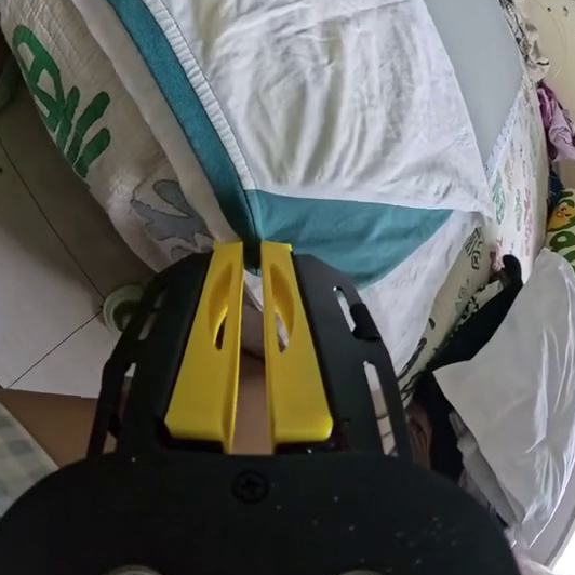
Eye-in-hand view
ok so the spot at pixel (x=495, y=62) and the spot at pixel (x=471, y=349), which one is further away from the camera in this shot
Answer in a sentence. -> I think the spot at pixel (x=495, y=62).
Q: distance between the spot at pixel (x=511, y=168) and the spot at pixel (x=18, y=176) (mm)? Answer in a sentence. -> It comes to 1194 millimeters.
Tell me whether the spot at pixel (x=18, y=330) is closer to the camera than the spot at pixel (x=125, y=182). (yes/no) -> No.
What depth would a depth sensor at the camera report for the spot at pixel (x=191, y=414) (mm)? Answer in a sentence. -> I'd estimate 63 millimeters.
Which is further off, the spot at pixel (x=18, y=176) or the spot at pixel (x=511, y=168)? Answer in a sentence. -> The spot at pixel (x=511, y=168) is further away.
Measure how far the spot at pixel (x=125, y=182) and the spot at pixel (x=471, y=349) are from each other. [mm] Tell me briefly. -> About 475 millimeters.
